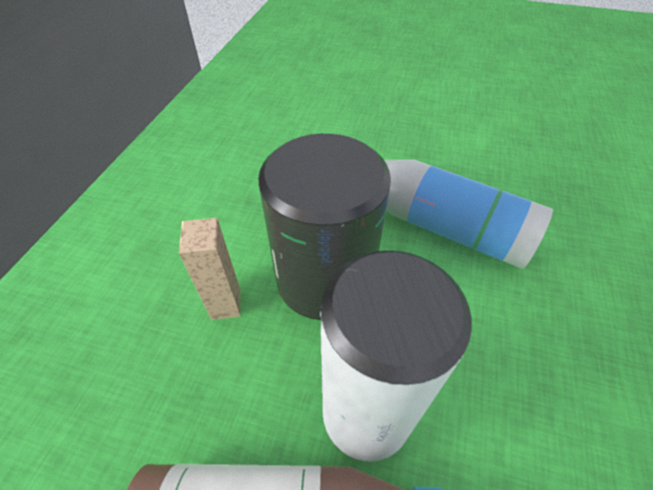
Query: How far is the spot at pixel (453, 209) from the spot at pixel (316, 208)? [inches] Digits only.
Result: 5.4
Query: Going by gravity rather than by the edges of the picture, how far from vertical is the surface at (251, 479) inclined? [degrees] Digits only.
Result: 50
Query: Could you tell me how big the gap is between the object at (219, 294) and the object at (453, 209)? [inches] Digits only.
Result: 4.9
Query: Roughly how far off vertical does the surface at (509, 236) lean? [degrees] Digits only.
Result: 31
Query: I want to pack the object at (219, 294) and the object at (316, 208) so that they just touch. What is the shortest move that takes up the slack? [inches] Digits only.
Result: 1.1
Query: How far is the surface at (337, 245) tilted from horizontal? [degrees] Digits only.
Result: 90
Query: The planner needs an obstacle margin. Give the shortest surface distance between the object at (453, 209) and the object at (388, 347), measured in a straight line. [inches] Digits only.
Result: 4.7
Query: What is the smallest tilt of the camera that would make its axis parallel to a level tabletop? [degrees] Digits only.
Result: 51
